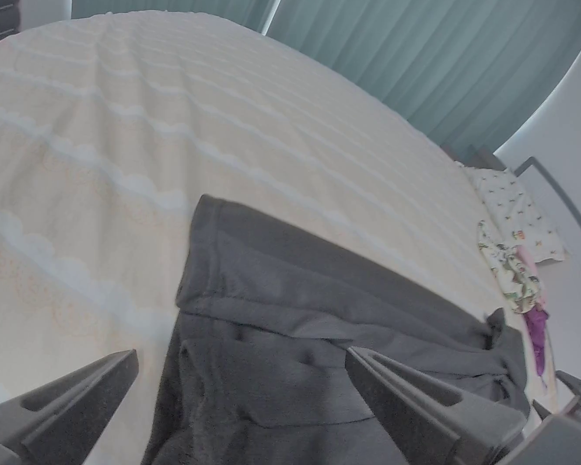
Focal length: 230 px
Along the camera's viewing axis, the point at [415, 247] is 0.287m out.
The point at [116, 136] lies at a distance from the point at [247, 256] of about 0.148m.
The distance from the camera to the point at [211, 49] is 0.394m.
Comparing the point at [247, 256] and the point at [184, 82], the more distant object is the point at [184, 82].
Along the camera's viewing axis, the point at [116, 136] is 0.143m out.
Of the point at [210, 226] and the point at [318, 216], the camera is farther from the point at [318, 216].
